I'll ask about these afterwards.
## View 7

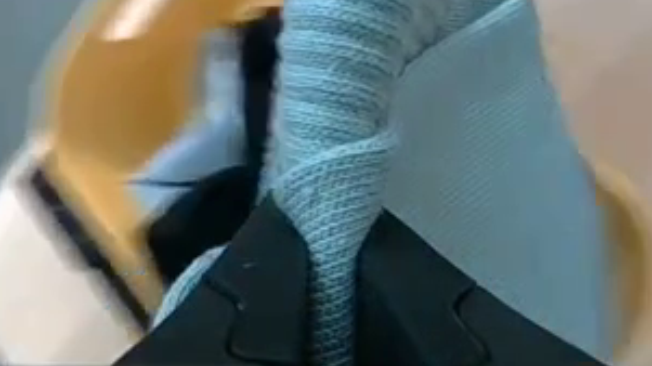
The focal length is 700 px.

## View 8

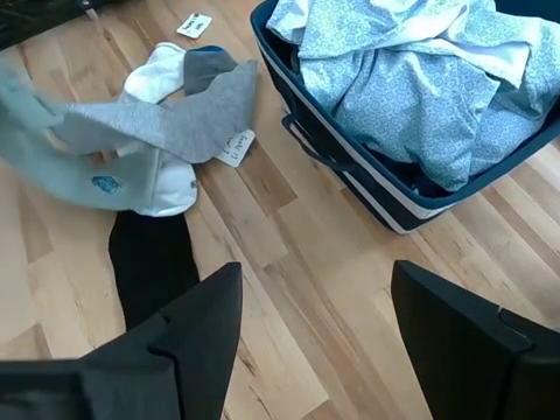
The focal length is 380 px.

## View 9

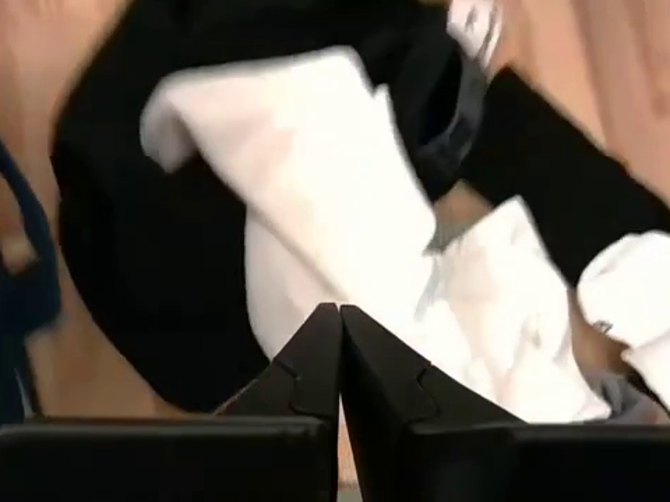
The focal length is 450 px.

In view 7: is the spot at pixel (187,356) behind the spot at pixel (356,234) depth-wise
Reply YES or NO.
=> NO
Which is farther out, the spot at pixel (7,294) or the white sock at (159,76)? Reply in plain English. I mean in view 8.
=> Depth comparison of the spot at pixel (7,294) and the white sock at (159,76): the farther is the white sock at (159,76).
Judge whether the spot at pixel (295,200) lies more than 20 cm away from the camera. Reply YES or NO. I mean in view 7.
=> NO
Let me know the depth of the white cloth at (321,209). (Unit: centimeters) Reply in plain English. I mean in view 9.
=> The distance between the camera and the white cloth at (321,209) comes out to 21.1 cm.
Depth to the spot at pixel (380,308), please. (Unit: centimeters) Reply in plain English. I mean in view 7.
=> The spot at pixel (380,308) sits 7.6 cm from the camera.
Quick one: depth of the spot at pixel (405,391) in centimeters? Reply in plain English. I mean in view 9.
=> From the look of it, the spot at pixel (405,391) is 6.6 cm from the camera.
